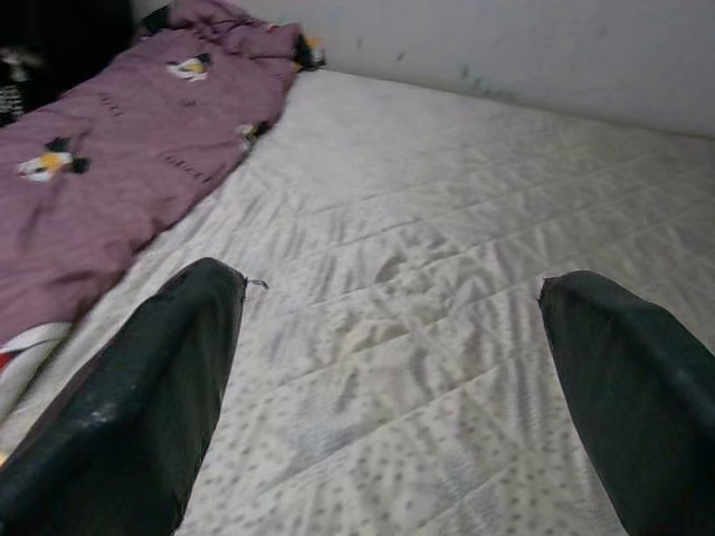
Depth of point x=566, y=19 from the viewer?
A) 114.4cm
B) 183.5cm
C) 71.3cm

A) 114.4cm

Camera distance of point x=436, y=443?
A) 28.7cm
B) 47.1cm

B) 47.1cm

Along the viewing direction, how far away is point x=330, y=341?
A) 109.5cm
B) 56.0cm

B) 56.0cm

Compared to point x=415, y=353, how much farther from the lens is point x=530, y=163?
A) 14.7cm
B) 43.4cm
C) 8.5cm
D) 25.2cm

B) 43.4cm

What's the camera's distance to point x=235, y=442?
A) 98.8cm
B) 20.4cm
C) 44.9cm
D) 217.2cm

C) 44.9cm

